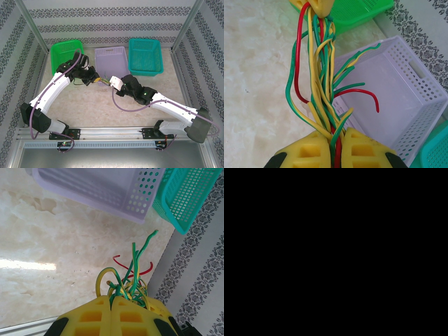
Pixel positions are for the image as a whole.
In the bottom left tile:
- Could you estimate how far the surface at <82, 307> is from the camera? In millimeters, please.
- about 74 mm
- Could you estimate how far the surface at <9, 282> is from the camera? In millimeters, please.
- about 266 mm
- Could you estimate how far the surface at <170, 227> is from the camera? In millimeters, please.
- about 625 mm
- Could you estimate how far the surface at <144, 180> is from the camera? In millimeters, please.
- about 336 mm
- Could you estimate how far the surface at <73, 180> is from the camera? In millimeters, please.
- about 265 mm
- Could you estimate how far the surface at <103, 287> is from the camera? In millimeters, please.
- about 468 mm
